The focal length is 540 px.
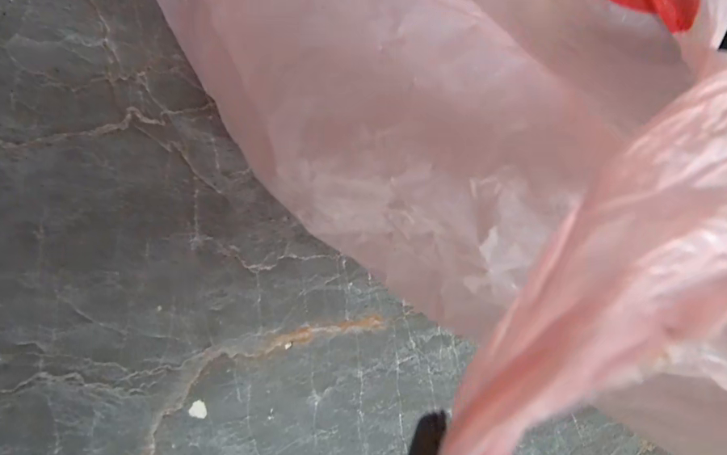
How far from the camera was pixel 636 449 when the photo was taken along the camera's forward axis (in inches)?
12.65

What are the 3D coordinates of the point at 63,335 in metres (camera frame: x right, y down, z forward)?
(-0.102, 0.033, 0.218)

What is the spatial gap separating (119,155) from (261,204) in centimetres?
5.7

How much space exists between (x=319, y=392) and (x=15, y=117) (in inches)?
6.03

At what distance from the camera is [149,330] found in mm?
228

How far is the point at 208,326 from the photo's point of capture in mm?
236

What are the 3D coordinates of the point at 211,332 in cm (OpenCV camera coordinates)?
(-5.7, 3.6, 23.7)

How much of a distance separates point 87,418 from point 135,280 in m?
0.04

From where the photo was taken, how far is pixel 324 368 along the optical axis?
25.3 centimetres

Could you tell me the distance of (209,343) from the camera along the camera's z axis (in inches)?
9.29

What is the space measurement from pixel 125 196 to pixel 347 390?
0.12 meters

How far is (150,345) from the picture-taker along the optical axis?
0.746 ft

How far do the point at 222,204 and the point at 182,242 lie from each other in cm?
2.1

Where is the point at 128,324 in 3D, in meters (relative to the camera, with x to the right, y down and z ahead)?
(-0.084, 0.031, 0.226)

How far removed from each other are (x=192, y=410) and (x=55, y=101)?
121 millimetres

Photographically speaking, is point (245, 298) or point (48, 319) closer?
point (48, 319)

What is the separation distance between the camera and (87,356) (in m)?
0.22

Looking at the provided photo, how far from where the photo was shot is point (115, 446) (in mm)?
221

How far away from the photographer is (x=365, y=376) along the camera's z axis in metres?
0.26
